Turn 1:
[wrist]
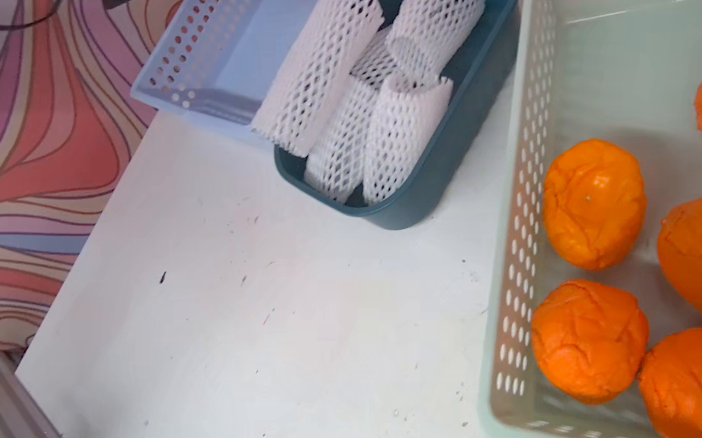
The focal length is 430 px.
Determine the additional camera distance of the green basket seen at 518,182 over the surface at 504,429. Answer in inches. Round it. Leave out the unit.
2
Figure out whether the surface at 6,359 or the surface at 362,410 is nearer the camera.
surface at 362,410
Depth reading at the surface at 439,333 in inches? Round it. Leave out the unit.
13
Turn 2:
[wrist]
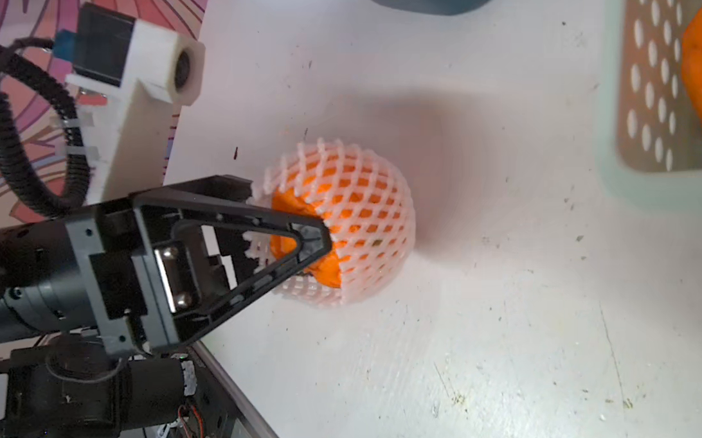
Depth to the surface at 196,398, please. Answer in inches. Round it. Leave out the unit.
18
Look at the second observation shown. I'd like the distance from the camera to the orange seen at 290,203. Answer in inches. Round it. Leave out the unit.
9
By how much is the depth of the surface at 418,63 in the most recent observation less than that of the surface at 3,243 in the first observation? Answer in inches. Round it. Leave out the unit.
14
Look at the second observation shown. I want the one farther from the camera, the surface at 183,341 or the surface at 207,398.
surface at 207,398
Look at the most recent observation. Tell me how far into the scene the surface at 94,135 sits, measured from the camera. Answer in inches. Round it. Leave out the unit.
9
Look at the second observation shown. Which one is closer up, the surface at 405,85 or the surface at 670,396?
surface at 670,396
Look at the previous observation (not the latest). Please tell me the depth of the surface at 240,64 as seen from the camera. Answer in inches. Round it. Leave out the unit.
25
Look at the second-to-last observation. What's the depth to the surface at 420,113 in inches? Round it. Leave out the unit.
12
